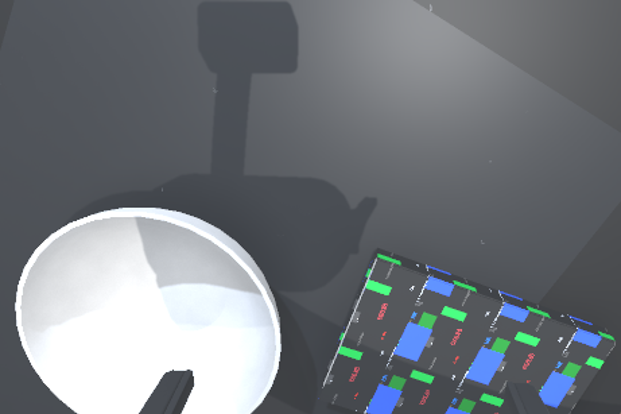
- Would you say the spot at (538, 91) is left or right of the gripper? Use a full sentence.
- The lateral correction needed for the spot at (538, 91) is to the right.
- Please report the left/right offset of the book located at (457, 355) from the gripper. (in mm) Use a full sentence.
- To line the gripper up with the book located at (457, 355), it needs to move 74 mm to the right.
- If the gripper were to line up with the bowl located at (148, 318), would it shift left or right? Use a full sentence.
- To bring the tool in line with the bowl located at (148, 318), nudge it left.
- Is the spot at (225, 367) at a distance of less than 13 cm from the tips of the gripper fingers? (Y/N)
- N.
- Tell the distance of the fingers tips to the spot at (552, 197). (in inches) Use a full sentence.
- The separation between the fingertips and the spot at (552, 197) measures 11.0 in.
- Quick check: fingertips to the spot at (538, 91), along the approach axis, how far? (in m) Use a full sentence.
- Ignoring sideways offset, the spot at (538, 91) is ahead of the fingertips along the gripper's pointing direction by 0.245 m.
